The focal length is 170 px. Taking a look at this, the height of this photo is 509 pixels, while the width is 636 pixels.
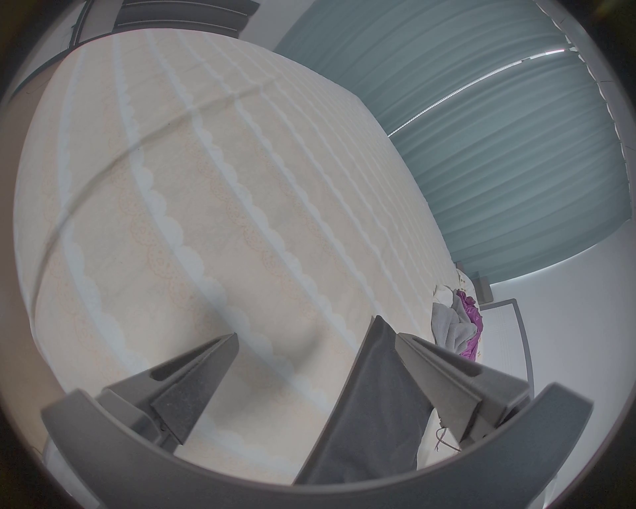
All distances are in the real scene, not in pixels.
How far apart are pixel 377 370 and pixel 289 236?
202mm

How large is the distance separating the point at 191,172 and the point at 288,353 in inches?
7.43

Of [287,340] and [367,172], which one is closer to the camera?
[287,340]

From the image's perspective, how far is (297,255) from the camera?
7.15 inches

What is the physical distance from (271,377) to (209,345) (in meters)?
0.075

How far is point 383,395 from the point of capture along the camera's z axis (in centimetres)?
18.2

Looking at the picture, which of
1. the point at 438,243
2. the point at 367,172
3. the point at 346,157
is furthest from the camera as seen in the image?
the point at 438,243

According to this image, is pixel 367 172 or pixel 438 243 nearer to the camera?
pixel 367 172

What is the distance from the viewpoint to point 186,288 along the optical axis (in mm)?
105

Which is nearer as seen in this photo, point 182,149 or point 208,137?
point 182,149

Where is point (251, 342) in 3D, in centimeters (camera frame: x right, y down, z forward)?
(-5.2, 7.0, 12.2)

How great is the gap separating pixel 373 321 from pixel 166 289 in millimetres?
243

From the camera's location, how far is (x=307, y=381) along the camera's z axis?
139mm

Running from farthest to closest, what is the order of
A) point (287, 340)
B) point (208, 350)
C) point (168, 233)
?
point (287, 340) > point (168, 233) > point (208, 350)

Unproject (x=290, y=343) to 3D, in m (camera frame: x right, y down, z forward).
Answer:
(-0.024, 0.080, 0.143)

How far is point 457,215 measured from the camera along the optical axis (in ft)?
3.924

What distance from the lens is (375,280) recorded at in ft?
0.871

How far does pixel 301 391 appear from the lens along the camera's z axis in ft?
0.432

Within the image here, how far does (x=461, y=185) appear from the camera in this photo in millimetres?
1064

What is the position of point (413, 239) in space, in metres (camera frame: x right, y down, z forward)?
(0.294, -0.047, 0.481)

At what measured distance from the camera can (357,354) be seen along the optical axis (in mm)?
192

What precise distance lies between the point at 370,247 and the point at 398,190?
1.301 ft

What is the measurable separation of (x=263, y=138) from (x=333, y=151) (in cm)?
16.5
